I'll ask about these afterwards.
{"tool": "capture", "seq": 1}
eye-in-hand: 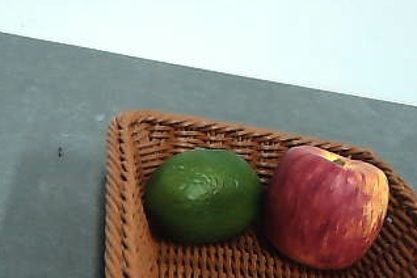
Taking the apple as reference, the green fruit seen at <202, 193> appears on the left side in the photo.
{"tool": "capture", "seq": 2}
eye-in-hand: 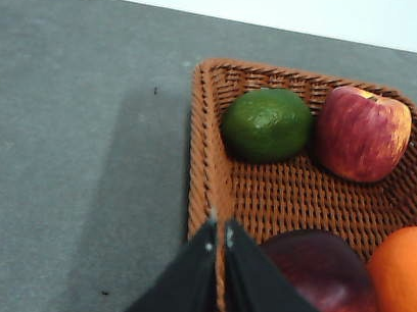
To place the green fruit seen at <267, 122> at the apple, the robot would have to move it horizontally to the right in the image.
